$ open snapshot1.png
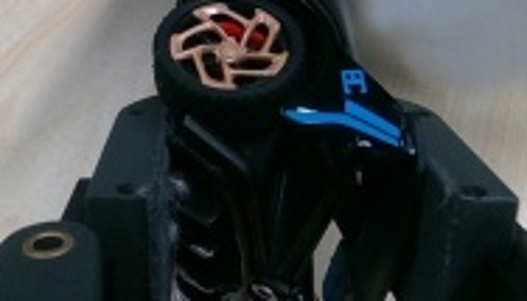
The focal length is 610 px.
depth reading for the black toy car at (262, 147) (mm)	80
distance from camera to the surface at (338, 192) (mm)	83
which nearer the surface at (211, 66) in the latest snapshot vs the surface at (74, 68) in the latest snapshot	surface at (211, 66) in the latest snapshot
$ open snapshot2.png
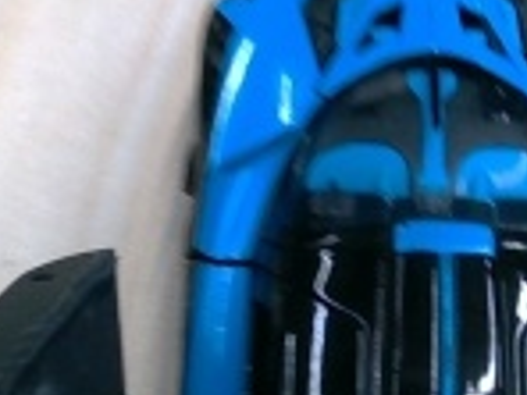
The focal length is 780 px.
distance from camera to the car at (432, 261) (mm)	75
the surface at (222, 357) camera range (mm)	83
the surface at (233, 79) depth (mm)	94
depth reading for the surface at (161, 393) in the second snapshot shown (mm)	116
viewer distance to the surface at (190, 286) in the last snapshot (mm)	88
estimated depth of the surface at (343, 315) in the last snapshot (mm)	79
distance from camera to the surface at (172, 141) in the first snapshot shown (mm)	83
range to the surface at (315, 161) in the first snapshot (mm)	81
